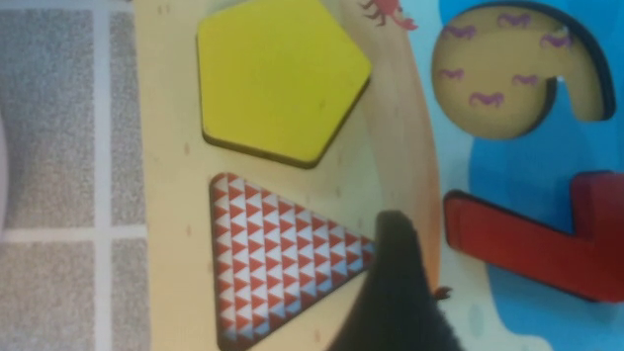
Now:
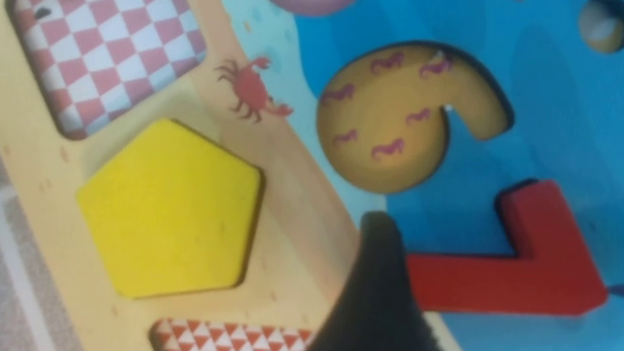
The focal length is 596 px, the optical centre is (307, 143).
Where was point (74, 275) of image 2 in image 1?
[160, 102]
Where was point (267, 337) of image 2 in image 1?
[314, 230]
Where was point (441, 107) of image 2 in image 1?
[550, 78]
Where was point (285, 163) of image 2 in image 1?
[392, 73]
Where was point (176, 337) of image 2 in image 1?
[229, 198]
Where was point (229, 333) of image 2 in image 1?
[280, 213]
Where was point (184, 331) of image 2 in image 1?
[239, 195]
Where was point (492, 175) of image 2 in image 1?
[577, 155]
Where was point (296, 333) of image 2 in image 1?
[341, 236]
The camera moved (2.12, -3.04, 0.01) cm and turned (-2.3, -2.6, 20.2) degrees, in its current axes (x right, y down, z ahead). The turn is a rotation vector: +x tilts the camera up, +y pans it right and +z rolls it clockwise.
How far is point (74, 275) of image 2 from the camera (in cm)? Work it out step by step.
Same point in image 1: (160, 102)
Lens distortion: small
With the camera's turn undone = (160, 102) rotated by (2.3, 2.6, -20.2) degrees = (178, 127)
Shift in y = 127 - 275 = -148 px
Pixels from centre = 127 - 143 = -16 px
Depth = (focal length * move down - pixels from centre * move ahead) / shift = (596 * (-3.04) - (-16) * 0.01) / (-148) = (-1811.84 - (-0.16)) / (-148) = -1811.68 / (-148) = 12.2 cm
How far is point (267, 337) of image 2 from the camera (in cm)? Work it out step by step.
Same point in image 1: (314, 230)
Lens distortion: small
With the camera's turn undone = (314, 230) rotated by (2.3, 2.6, -20.2) degrees = (366, 194)
Shift in y = 194 - 337 = -143 px
Pixels from centre = 194 - 143 = 51 px
Depth = (focal length * move down - pixels from centre * move ahead) / shift = (596 * (-3.04) - 51 * 0.01) / (-143) = (-1811.84 - 0.51) / (-143) = -1812.35 / (-143) = 12.7 cm
